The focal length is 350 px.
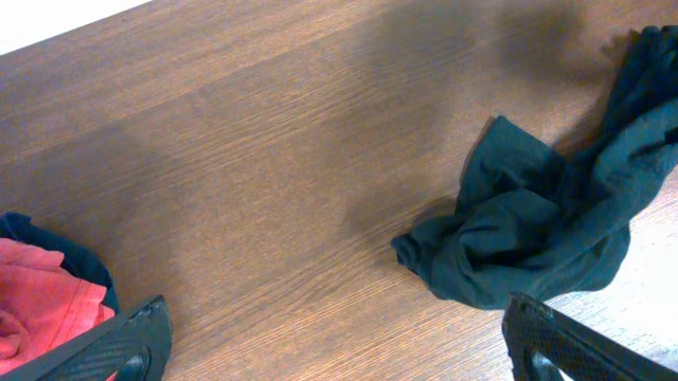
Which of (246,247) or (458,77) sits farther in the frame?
(458,77)

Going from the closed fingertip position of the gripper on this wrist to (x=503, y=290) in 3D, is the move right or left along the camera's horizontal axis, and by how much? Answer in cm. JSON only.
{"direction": "right", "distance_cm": 14.6}

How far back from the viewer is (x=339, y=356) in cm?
32.3

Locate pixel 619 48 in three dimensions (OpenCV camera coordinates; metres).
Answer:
(0.334, -0.172, 0.408)

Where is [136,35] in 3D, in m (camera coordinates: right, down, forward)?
(-0.252, -0.193, 0.420)

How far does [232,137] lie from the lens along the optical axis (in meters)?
0.383

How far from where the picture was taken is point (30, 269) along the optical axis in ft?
0.821

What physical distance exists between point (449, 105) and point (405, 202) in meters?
0.127

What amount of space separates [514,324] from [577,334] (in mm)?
23

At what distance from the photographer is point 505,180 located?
0.363 metres

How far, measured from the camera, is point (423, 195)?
363 millimetres

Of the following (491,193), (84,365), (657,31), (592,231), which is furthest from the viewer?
(657,31)

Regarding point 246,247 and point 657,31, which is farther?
point 657,31

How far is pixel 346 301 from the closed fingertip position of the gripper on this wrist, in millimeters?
251

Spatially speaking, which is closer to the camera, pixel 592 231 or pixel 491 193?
pixel 592 231

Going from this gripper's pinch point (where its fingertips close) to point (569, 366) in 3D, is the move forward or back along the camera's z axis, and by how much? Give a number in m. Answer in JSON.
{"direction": "back", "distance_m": 0.026}

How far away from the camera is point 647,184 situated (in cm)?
32.9

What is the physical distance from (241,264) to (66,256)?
6.46 inches

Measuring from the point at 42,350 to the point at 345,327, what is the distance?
0.231 m

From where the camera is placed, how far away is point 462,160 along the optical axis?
1.222 ft

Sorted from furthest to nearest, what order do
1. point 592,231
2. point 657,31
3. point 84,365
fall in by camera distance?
1. point 657,31
2. point 592,231
3. point 84,365

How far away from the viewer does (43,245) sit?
33.0cm

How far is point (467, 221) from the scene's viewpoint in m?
0.341

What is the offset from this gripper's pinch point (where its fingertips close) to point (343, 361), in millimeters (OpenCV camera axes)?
(4, 126, 226)

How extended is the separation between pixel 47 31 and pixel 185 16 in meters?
0.165

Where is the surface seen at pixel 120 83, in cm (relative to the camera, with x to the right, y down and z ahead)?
(-26.0, -12.8, 40.3)

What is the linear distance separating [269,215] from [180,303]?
0.121 metres
